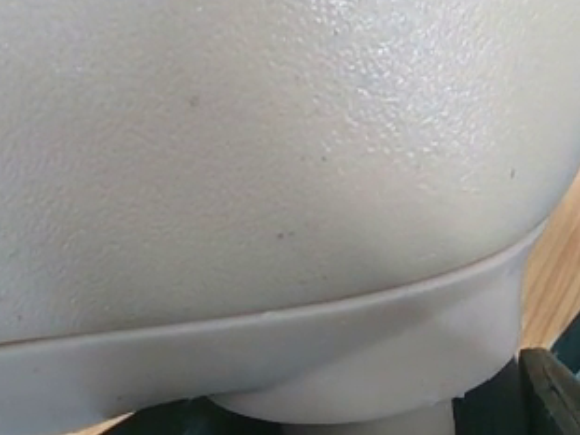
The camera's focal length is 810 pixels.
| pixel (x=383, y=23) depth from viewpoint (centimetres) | 8 |
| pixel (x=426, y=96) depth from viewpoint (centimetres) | 9 |
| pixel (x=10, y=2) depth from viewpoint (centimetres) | 8 |
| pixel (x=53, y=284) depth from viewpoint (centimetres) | 10 |
